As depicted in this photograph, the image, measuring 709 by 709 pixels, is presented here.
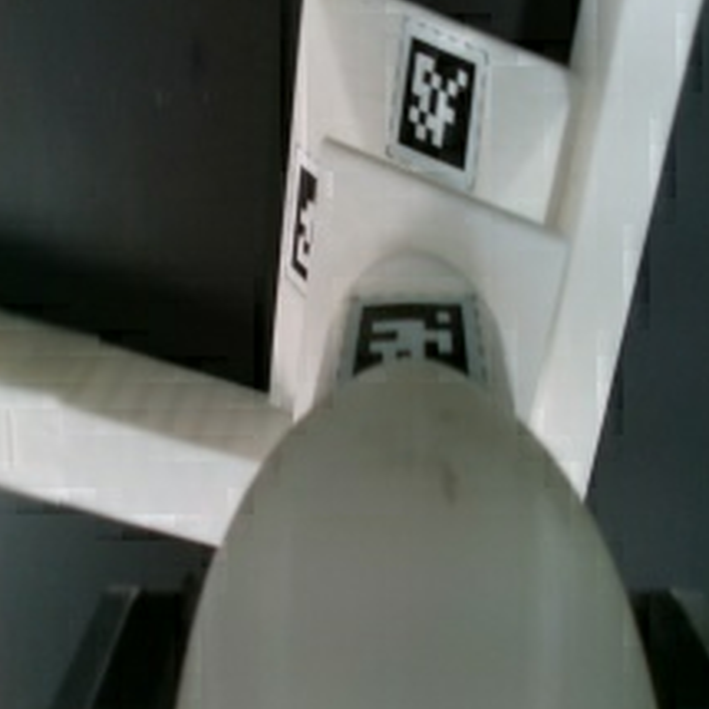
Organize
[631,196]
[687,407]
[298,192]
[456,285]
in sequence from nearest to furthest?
[456,285] < [631,196] < [298,192] < [687,407]

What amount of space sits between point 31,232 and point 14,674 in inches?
4.67

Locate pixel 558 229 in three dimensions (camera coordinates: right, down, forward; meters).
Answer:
(0.065, -0.022, 0.165)

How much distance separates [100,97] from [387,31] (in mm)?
97

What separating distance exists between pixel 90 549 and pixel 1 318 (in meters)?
0.061

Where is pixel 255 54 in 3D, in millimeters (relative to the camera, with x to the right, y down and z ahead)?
(-33, -56, 173)

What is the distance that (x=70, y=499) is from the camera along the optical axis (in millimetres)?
175

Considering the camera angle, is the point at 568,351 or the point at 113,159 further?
the point at 113,159

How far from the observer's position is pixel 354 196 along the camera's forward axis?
11.9cm

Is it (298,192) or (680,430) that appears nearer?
(298,192)

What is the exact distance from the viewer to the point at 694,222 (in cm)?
18.1

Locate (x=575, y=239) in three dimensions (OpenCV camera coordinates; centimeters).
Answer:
(6.6, -1.9, 15.4)

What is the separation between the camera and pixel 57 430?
171 mm

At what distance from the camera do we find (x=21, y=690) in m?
0.235

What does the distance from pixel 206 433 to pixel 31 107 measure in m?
0.086

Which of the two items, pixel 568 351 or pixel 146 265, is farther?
pixel 146 265

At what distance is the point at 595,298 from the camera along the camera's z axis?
0.157m

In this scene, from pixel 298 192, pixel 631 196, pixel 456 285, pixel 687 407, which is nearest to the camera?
pixel 456 285

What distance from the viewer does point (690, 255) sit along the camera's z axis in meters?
0.184

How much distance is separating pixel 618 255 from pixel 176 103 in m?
0.144

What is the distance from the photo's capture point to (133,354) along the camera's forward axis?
19.5cm

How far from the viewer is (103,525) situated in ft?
0.704

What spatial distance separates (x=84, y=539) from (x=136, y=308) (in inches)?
2.55
